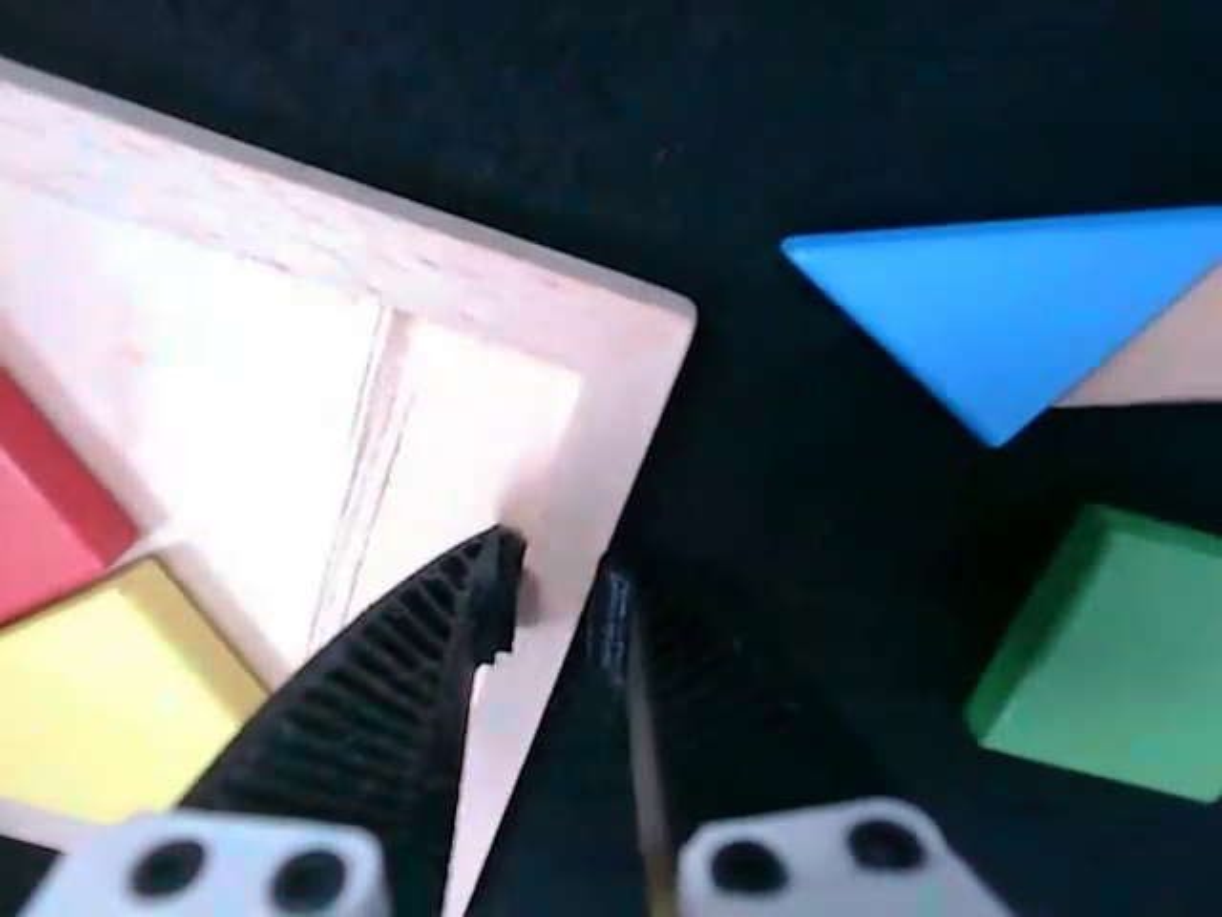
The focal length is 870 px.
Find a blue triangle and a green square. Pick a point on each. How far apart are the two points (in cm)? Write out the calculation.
Blue triangle: at (993, 308), depth ≈ 9.4 cm
Green square: at (1117, 660), depth ≈ 10.9 cm
Gap across the image ≈ 4.7 cm
Depth gap = 10.9 - 9.4 = 1.5 cm
Straight-line distance = sqrt(gap across the image^2 + depth gap^2) = sqrt(4.7^2 + 1.5^2) = 4.9 cm
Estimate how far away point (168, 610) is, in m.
0.13
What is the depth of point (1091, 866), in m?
0.14
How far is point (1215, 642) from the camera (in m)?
0.11
